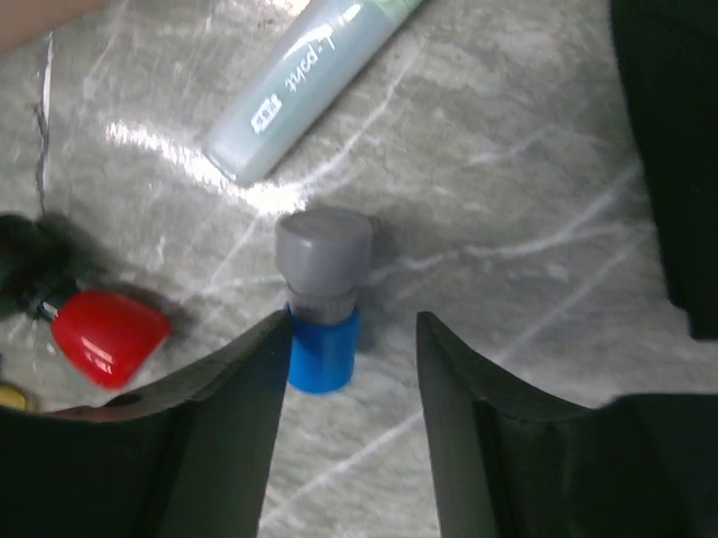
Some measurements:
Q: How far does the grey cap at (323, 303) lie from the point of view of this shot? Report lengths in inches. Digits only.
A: 5.7
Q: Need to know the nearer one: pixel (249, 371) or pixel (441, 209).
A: pixel (249, 371)
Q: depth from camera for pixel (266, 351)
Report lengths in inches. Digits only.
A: 4.4
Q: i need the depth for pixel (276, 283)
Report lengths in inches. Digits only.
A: 7.0
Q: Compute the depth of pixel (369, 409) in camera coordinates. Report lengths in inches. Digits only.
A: 7.7
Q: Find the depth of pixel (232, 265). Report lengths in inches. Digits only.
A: 7.0
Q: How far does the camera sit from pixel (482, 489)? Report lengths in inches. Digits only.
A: 2.4
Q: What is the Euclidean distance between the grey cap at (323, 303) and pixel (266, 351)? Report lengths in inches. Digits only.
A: 1.4
